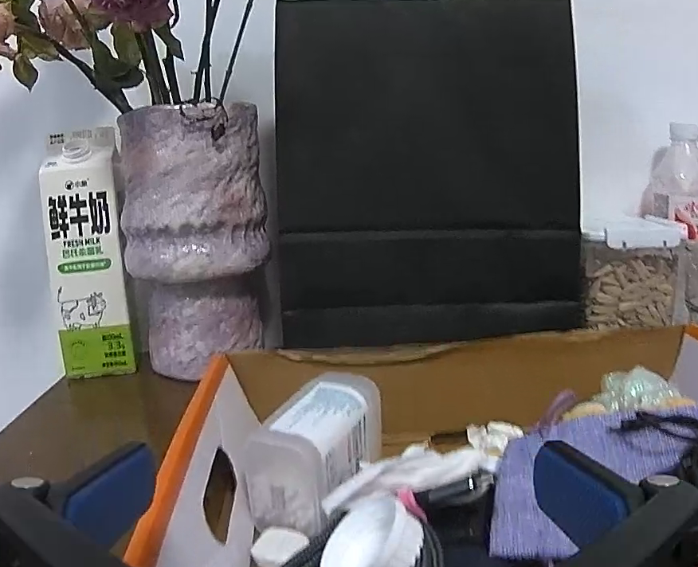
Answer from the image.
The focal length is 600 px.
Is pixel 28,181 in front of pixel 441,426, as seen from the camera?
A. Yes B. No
B. No
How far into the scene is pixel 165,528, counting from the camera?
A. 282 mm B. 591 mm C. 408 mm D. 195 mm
D. 195 mm
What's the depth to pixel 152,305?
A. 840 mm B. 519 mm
B. 519 mm
